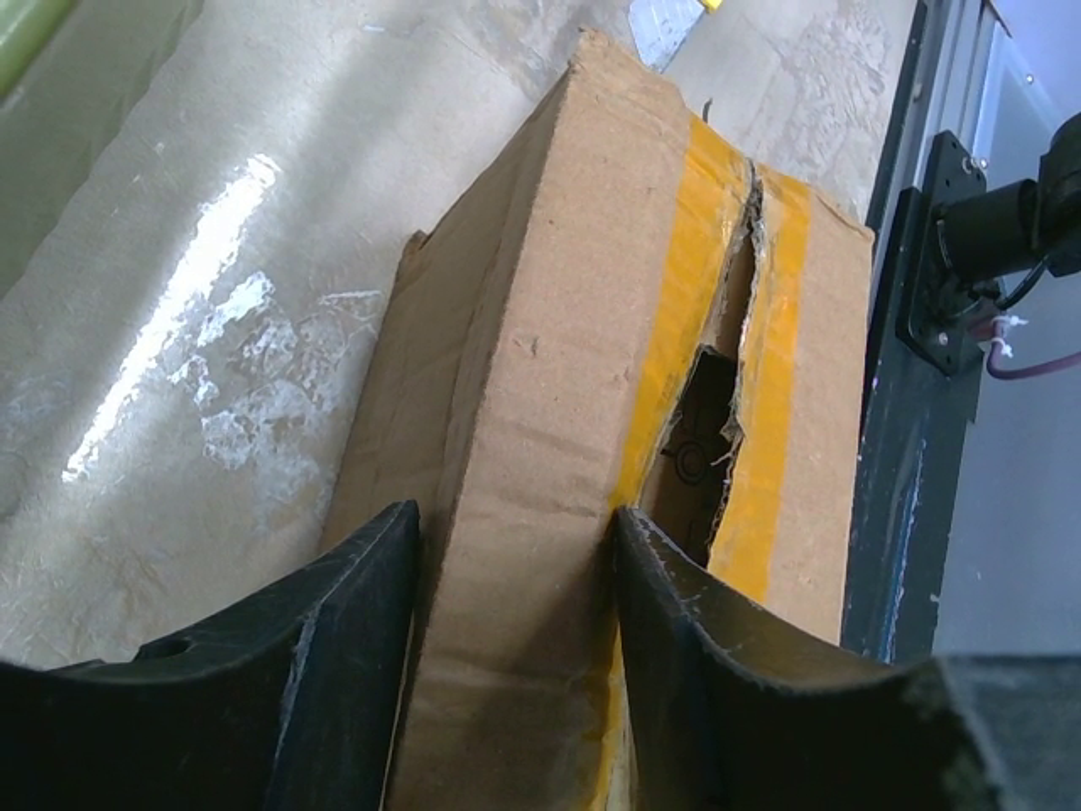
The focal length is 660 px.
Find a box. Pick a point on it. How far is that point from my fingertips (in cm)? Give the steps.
Where the fingertips would meet: pixel (515, 520), depth ≈ 14.8 cm
Box: pixel (625, 325), depth ≈ 14.7 cm
Ahead = object depth - fingertip depth = 14.7 - 14.8 = -0.1 cm
Right of the fingertips ≈ 2.5 cm
Down from the fingertips ≈ -4.3 cm
Distance = √(ahead² + right² + down²) = √((-0.1)² + 2.5² + (-4.3)²) = 5.0 cm
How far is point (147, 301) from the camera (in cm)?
21.8
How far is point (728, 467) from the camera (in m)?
0.159
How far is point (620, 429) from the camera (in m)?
0.141
